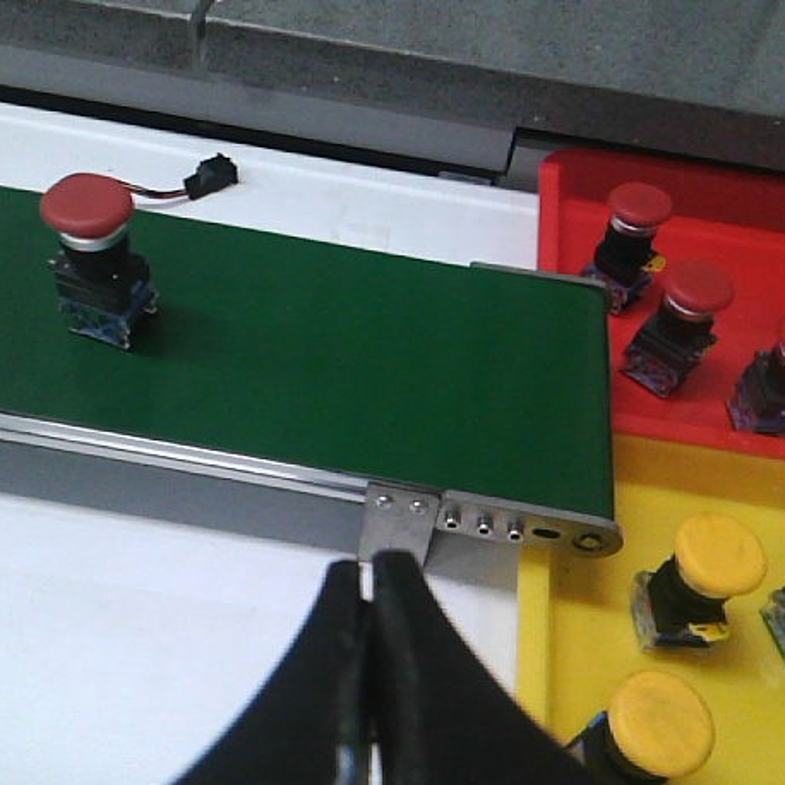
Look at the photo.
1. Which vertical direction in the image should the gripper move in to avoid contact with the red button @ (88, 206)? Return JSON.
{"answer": "down"}
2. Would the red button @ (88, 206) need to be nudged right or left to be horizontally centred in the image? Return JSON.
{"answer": "right"}
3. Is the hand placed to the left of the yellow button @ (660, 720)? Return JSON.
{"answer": true}
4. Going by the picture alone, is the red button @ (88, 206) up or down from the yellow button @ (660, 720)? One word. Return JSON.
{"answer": "up"}
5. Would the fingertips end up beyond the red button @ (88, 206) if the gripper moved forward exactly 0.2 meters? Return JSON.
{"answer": false}
